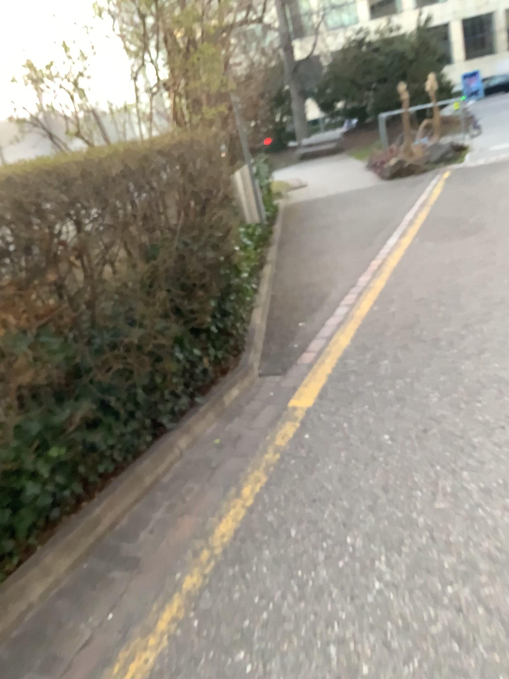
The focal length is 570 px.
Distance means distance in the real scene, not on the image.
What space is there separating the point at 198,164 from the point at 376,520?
6.73 feet

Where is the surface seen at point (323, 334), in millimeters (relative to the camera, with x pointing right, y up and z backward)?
(498, -15, -4062)

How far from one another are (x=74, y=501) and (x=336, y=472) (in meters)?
1.11

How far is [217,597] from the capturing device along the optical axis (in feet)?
6.30

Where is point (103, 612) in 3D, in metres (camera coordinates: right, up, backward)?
(-0.52, -0.97, -1.98)

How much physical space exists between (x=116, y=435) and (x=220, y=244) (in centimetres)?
137

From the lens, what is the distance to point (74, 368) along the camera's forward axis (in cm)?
231

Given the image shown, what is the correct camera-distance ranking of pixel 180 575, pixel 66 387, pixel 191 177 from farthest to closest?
pixel 191 177, pixel 66 387, pixel 180 575

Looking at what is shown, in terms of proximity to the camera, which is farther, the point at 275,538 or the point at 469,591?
the point at 275,538

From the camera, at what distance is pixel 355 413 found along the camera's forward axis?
2.88m

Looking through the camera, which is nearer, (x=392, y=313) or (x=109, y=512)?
(x=109, y=512)

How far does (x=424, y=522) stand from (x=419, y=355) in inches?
58.7

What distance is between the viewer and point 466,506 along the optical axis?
80.1 inches

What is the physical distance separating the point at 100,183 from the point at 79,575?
5.10 ft

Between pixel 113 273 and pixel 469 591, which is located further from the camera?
pixel 113 273

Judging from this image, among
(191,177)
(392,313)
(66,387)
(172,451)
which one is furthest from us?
(392,313)

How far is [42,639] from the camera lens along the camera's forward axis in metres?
1.92

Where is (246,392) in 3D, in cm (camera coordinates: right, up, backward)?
(-4, -36, -338)

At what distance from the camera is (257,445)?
9.24ft

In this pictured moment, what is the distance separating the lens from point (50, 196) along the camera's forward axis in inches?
85.2

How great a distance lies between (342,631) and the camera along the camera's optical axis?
65.9 inches

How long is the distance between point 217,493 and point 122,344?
31.2 inches

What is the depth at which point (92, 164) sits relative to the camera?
2352 millimetres
